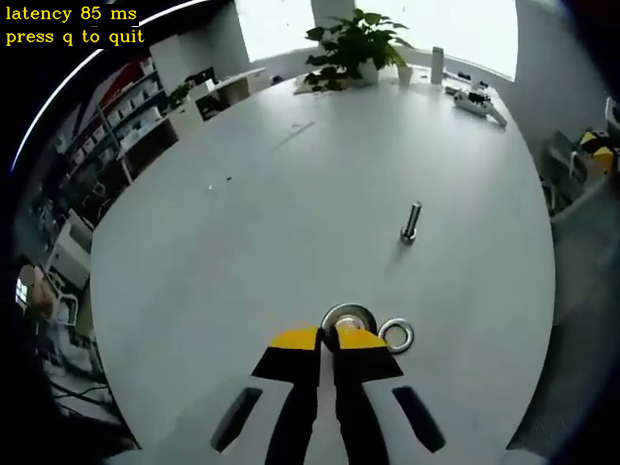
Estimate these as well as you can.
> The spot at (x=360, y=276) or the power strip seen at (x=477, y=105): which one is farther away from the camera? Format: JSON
{"result": "power strip seen at (x=477, y=105)"}
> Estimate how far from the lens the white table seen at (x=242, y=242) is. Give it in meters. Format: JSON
{"result_m": 0.264}
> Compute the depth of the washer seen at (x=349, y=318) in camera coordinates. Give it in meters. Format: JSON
{"result_m": 0.118}
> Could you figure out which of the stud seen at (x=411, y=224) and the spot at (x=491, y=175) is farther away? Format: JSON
{"result": "spot at (x=491, y=175)"}
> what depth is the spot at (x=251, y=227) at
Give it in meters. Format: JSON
{"result_m": 0.278}
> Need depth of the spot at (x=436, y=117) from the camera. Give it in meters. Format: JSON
{"result_m": 0.434}
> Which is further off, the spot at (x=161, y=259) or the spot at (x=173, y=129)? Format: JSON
{"result": "spot at (x=173, y=129)"}
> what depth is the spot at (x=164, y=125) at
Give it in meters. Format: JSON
{"result_m": 1.909}
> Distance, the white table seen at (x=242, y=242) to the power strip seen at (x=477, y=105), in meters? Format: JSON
{"result_m": 0.797}
